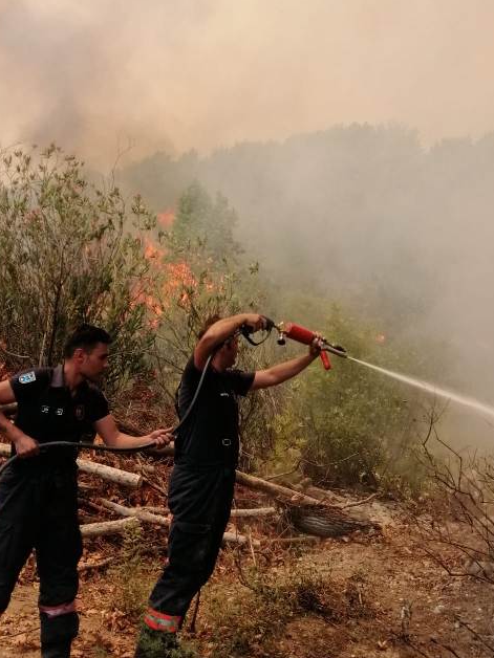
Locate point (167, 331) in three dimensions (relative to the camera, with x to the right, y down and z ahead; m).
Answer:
(-1.42, 0.03, 11.25)

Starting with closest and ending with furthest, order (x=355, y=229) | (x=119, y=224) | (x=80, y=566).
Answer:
(x=80, y=566), (x=119, y=224), (x=355, y=229)

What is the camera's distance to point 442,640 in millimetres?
5764

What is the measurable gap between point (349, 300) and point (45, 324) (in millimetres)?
49415

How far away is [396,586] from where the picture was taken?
7.17 m

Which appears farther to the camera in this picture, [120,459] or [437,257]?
[437,257]

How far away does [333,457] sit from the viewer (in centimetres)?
1164

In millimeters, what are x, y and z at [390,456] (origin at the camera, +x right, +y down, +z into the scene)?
(2719, 2379, 12437)

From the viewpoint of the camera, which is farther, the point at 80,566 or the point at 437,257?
the point at 437,257

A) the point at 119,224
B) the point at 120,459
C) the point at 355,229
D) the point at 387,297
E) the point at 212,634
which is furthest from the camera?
the point at 355,229

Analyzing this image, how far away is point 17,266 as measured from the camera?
924 centimetres

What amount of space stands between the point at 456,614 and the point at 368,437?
566 centimetres

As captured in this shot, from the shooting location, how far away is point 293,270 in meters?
63.9

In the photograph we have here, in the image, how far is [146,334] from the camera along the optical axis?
10.2 metres

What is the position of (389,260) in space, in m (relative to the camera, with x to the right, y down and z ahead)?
(13.86, -6.80, 61.70)

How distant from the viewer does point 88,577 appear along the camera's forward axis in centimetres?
613

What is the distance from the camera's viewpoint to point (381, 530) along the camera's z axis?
8947 mm

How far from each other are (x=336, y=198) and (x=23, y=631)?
2947 inches

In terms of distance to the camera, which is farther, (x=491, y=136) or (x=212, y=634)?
(x=491, y=136)

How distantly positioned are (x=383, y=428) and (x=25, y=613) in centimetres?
875

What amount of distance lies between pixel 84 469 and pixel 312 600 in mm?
2810

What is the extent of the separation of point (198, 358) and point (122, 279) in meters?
5.47

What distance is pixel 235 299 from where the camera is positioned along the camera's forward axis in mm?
10386
